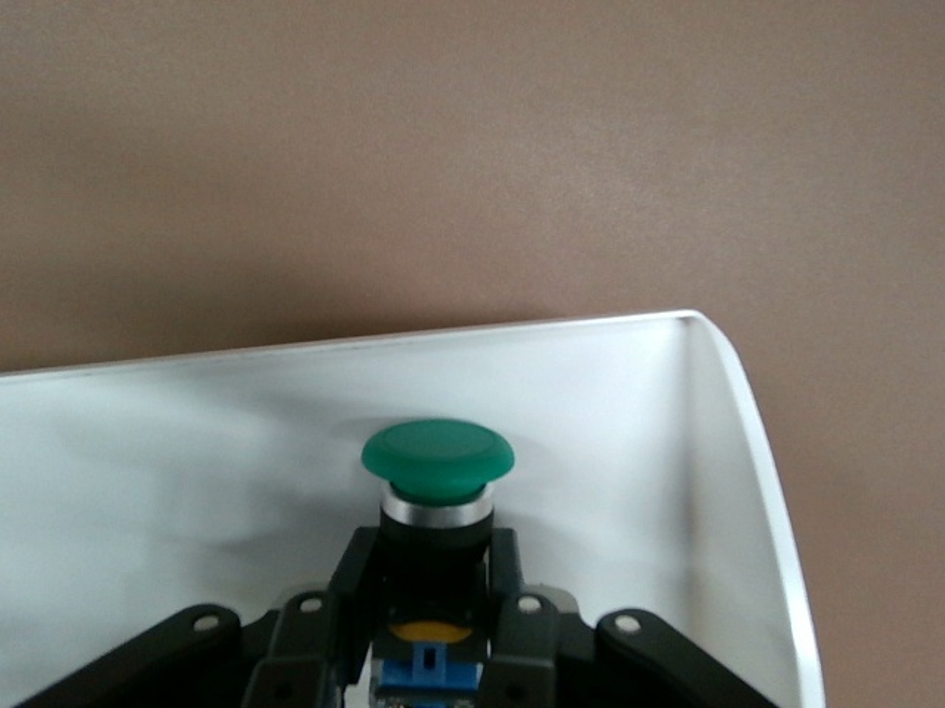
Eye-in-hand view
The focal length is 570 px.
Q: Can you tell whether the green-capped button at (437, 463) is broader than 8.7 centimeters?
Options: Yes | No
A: No
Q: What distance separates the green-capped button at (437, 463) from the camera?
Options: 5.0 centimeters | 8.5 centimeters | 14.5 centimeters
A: 14.5 centimeters
